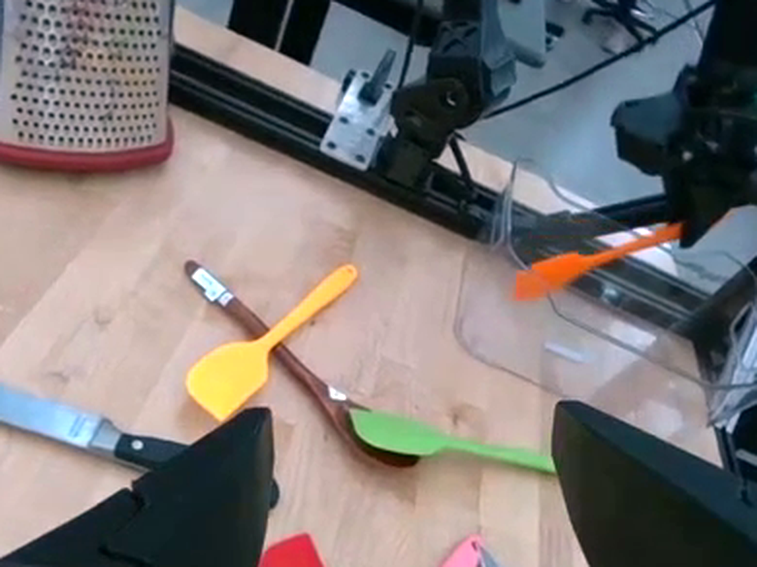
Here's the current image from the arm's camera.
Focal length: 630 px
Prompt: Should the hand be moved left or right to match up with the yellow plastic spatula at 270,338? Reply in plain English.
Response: Hmm, left.

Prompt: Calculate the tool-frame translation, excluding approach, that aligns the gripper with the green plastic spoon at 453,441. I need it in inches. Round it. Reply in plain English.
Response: You'd go 2 inches right and 7 inches down.

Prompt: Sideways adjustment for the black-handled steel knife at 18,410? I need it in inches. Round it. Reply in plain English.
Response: Approximately 8 inches left.

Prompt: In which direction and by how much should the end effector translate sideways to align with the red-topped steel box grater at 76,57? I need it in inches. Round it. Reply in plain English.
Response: Maybe 8 inches left.

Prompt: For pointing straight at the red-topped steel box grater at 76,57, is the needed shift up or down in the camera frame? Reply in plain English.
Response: Should be up.

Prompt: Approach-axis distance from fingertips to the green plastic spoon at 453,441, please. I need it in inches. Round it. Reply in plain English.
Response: Approx. 11 inches.

